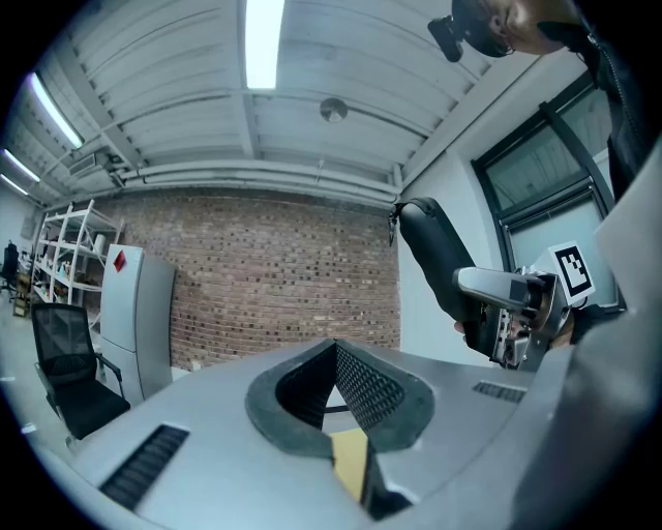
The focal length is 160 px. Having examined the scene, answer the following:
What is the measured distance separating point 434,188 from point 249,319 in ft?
7.580

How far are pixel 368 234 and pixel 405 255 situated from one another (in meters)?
0.530

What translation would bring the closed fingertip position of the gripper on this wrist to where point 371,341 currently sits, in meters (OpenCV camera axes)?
(0.438, 0.836, 1.533)

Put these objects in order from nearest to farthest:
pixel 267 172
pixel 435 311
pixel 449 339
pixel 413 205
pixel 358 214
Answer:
pixel 413 205 < pixel 449 339 < pixel 435 311 < pixel 267 172 < pixel 358 214

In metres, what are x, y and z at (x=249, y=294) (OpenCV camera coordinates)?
(-0.832, 0.319, 1.455)

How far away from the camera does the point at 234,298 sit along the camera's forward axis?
1.407 metres

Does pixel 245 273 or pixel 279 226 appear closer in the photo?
pixel 245 273

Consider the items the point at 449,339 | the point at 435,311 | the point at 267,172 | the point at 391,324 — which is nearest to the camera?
the point at 449,339

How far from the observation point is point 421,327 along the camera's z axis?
1.434 metres

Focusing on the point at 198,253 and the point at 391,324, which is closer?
the point at 198,253

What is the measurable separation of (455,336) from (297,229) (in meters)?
1.859

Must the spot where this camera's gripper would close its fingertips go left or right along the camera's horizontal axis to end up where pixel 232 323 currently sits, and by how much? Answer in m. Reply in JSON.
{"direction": "left", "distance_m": 1.006}

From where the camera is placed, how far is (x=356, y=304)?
169.6cm

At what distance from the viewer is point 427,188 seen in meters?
1.479

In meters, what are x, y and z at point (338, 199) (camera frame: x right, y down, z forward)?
(0.080, -0.822, 1.938)

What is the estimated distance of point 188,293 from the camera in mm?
1286

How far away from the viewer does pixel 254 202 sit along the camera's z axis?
1665mm

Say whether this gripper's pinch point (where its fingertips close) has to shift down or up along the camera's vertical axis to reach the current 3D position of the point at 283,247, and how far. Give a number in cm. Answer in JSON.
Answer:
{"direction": "up", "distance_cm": 21.5}

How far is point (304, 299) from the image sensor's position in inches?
62.15

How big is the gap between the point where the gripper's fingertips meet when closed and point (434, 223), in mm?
147

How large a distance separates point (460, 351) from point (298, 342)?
4.824 ft

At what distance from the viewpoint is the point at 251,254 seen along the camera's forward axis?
1542mm

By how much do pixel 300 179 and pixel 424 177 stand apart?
1398 millimetres

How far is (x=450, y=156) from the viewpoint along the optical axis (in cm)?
112.9

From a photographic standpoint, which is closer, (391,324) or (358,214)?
(391,324)

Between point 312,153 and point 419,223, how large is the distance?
75.71 inches

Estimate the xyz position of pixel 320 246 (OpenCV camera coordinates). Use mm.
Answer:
(-139, -180, 1742)
